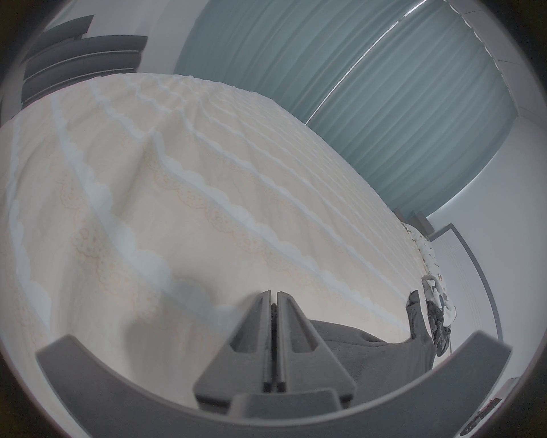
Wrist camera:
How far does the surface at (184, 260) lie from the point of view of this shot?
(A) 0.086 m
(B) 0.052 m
(A) 0.086 m
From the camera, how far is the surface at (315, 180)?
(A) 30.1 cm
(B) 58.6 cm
(A) 30.1 cm
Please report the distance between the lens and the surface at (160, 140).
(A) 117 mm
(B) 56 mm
(A) 117 mm
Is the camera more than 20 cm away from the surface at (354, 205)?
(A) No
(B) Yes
(B) Yes
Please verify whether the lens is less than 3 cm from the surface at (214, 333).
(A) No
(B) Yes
(A) No
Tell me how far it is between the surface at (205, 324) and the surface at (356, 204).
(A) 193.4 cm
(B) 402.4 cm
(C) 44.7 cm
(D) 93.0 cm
(C) 44.7 cm
